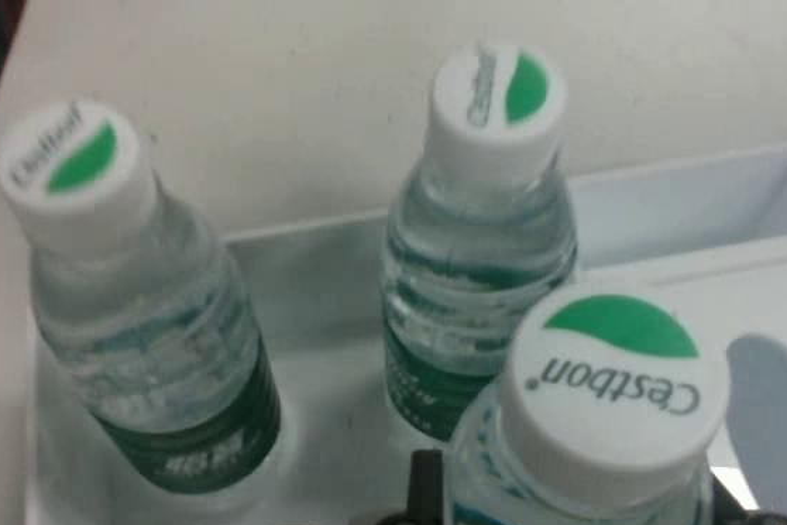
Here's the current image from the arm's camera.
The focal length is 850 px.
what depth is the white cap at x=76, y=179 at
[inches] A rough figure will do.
Estimated at 7 in.
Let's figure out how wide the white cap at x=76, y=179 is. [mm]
31 mm
